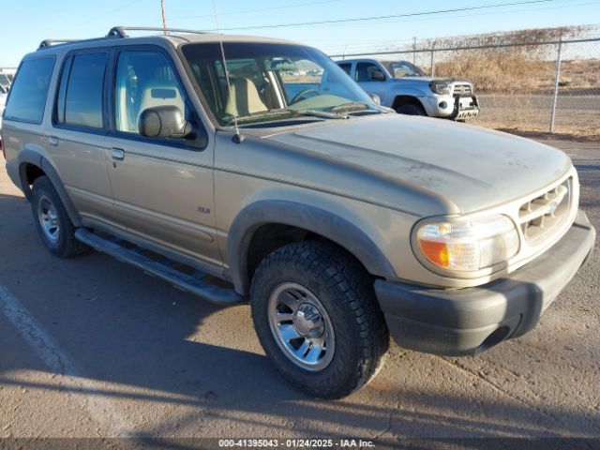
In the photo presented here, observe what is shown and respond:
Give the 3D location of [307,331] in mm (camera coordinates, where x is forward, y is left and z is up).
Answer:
(2889, -44, -588)

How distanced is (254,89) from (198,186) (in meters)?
0.85

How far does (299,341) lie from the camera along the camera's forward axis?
3051mm

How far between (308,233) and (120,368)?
1478 millimetres

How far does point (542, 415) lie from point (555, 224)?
997mm

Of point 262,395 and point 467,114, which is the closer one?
point 262,395

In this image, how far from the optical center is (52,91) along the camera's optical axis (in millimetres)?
4715

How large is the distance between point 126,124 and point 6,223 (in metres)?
3.82

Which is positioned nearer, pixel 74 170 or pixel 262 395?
pixel 262 395

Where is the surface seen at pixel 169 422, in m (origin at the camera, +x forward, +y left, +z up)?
(2.78, 0.69, -1.05)

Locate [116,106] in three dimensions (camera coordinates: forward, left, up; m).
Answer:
(3.91, 1.37, 0.89)

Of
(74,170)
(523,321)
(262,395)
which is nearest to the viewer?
(523,321)

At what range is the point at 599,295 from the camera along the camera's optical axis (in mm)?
3893

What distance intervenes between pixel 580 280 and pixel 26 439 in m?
3.98

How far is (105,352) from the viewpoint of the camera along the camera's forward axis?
3.47 meters

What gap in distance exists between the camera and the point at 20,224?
660cm

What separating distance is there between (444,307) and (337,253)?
64 cm

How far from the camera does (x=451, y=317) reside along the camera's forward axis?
2.26 m

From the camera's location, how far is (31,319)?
4.00m

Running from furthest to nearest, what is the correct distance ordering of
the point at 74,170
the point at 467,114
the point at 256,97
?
the point at 467,114 > the point at 74,170 > the point at 256,97

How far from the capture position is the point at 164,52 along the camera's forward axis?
3.45 metres

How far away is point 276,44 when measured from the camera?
403 cm
